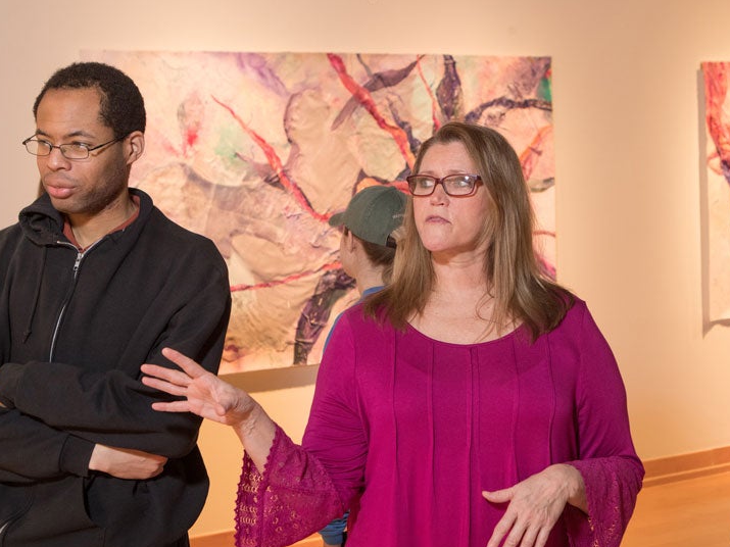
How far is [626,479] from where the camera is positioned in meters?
2.06

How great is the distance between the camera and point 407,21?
5.69 metres

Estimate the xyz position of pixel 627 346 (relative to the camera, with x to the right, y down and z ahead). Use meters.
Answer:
(1.61, 0.45, 6.43)

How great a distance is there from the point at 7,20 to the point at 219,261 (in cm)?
302

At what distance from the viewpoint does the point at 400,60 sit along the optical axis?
18.5 feet

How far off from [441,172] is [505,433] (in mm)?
549

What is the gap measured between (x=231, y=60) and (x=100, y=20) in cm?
63

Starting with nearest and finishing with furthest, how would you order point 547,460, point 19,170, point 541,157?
point 547,460, point 19,170, point 541,157

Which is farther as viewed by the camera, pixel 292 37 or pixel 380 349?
pixel 292 37

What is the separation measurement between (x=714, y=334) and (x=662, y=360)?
47 cm

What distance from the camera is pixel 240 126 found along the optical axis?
17.2 ft

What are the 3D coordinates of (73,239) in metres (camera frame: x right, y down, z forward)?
(-0.62, -0.07, 2.30)

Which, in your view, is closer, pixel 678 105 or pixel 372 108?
pixel 372 108

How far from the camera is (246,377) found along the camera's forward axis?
5.37 m

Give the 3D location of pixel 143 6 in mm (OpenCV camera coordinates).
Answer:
(-1034, -1248, 5078)

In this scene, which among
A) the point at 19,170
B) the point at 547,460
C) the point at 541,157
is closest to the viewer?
the point at 547,460

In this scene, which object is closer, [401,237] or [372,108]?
[401,237]

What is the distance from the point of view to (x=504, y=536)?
78.1 inches

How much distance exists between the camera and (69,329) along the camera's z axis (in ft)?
7.27

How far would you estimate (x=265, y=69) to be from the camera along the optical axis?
531cm

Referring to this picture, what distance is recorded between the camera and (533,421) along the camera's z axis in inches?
80.2

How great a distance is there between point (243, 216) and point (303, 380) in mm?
924

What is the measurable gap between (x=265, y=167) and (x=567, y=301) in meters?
3.28
